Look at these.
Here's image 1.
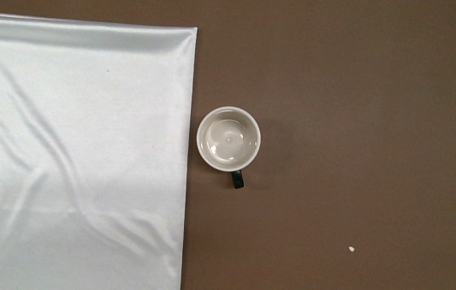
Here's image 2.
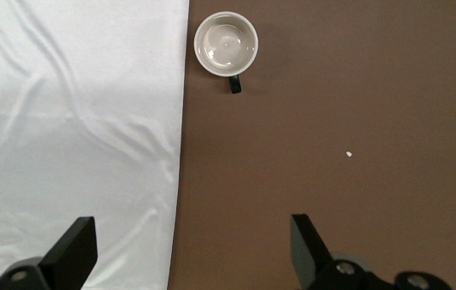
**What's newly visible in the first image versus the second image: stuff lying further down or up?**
up

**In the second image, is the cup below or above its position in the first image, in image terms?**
above

